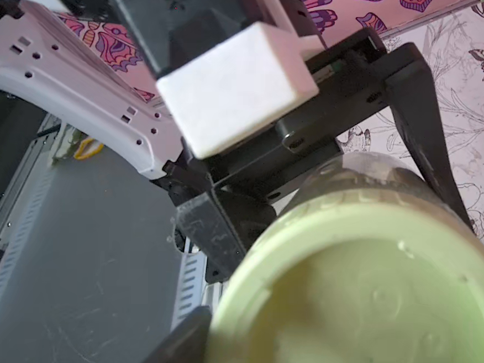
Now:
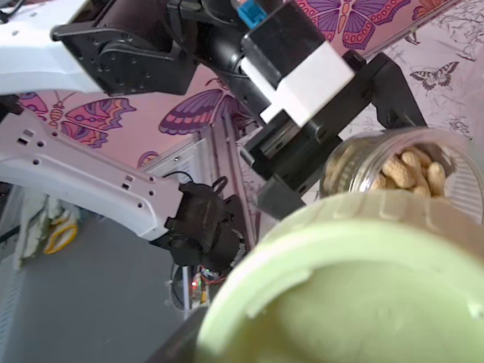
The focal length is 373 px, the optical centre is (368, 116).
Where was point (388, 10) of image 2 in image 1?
out of view
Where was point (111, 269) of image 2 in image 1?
[127, 189]
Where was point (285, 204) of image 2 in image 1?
[242, 220]
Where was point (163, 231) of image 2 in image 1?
[161, 173]
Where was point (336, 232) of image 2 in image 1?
moved
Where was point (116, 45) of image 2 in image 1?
out of view
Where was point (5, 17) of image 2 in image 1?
out of view
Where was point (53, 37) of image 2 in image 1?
out of view
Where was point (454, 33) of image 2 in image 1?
out of view
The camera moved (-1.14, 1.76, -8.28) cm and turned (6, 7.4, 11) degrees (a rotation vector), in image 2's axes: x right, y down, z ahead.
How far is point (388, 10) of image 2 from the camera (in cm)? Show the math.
In image 1: out of view, so can't triangulate
Depth: about 82.6 cm
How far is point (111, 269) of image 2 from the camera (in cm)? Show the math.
In image 1: (127, 189)
Lens distortion: small, but non-square pixels can throw off triangulation
Depth: about 66.8 cm
